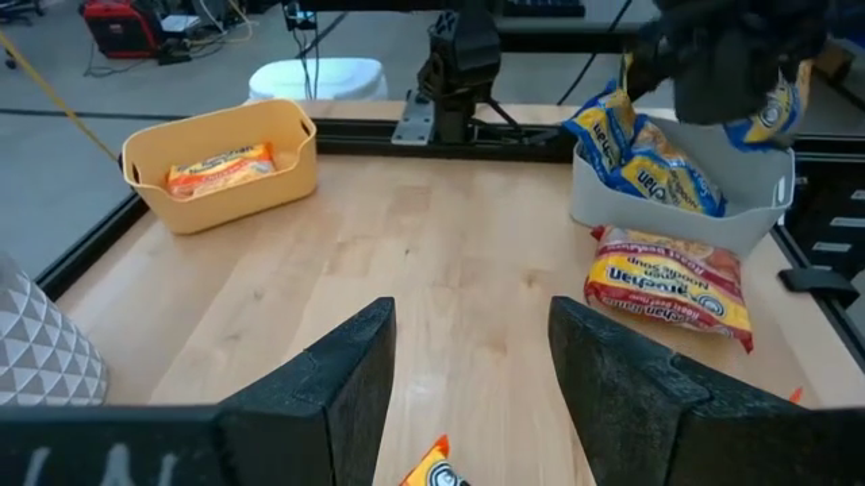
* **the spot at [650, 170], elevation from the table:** 2.8 inches.
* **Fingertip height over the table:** 8.8 inches.
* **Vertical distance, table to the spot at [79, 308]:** 0.0 inches.
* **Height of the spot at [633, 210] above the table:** 1.6 inches.
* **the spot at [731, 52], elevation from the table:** 8.2 inches.
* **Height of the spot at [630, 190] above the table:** 2.2 inches.
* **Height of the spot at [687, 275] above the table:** 1.3 inches.
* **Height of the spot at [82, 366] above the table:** 1.6 inches.
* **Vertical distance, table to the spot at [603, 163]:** 3.0 inches.
